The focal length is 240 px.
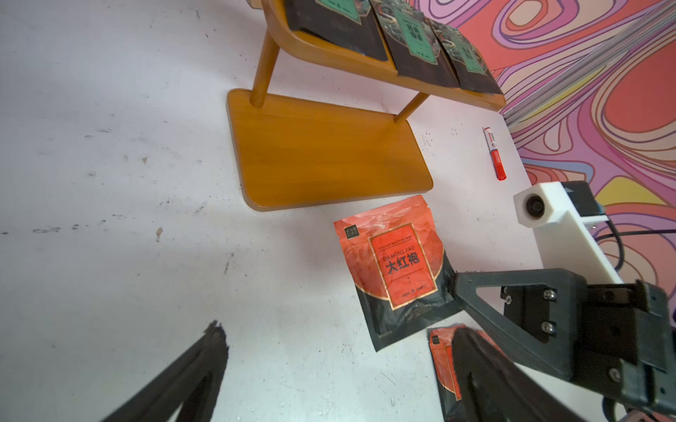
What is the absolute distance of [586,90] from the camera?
2.071 ft

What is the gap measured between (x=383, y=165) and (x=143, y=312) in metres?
0.294

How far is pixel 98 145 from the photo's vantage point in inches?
7.35

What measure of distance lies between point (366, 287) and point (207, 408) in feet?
0.365

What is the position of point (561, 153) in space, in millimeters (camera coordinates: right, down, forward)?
(618, -140, 655)

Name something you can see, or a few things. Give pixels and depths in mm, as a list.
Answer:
- shelf (330, 157): 292 mm

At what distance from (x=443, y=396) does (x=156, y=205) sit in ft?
1.094

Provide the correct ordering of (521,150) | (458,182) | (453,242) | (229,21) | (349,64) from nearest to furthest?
(349,64)
(229,21)
(453,242)
(458,182)
(521,150)

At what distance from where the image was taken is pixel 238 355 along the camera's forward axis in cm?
18.2

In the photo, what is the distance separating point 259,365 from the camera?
0.611 feet

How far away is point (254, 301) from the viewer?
20.1cm

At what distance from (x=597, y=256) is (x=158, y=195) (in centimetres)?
34.9

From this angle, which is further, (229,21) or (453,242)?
(453,242)

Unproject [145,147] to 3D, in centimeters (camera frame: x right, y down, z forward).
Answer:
(-16.7, -4.9, 20.3)

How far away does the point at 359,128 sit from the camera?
342 millimetres

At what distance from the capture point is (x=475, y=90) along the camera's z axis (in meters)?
0.244

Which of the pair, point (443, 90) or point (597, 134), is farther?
point (597, 134)

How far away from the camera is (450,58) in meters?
0.238
